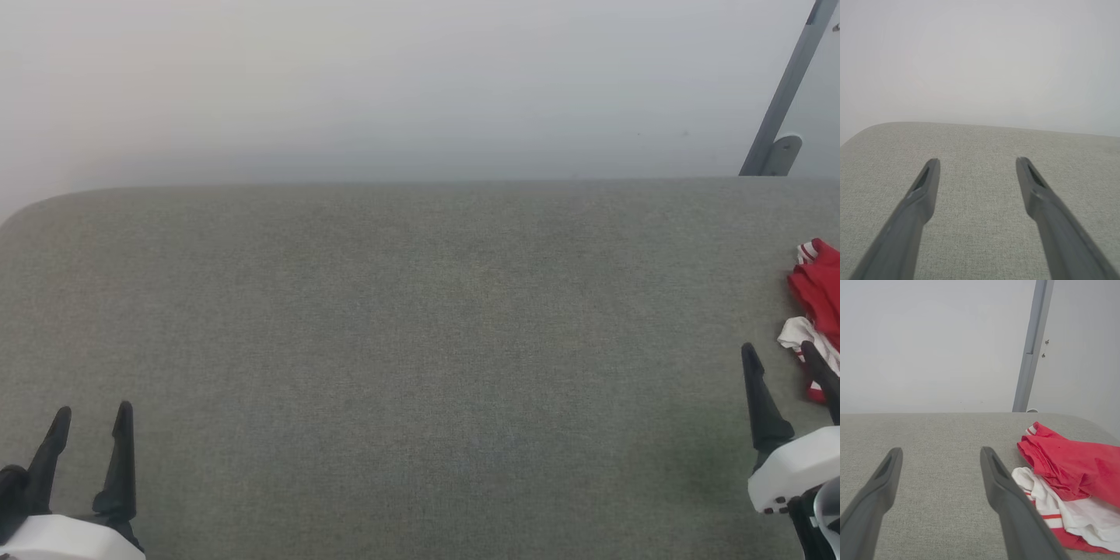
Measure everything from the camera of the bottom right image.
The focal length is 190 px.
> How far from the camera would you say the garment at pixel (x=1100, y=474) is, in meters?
0.246 meters.
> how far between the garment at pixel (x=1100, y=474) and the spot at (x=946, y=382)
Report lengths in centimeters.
46.6 centimeters.
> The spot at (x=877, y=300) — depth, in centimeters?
44.4 centimeters.
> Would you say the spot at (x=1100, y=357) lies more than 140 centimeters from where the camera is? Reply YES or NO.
NO.
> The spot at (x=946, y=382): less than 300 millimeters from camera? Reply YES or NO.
NO.
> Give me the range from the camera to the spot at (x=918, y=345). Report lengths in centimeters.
52.8 centimeters.
